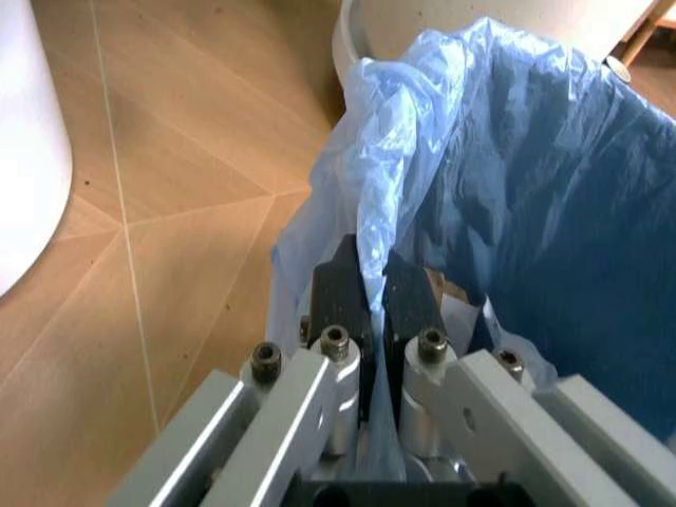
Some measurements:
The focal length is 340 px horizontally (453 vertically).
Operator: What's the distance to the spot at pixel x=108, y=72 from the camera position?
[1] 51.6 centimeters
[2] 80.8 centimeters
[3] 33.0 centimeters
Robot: 1
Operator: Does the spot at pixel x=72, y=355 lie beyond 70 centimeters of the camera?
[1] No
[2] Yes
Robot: 1
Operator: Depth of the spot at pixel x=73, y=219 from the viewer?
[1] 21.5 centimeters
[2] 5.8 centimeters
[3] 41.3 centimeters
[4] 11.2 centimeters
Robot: 3
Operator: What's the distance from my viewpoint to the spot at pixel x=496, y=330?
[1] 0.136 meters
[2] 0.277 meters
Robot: 2
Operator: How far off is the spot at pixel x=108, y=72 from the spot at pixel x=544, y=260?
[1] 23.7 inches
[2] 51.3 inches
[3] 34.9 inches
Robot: 1
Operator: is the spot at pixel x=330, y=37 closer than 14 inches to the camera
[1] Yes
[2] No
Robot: 2
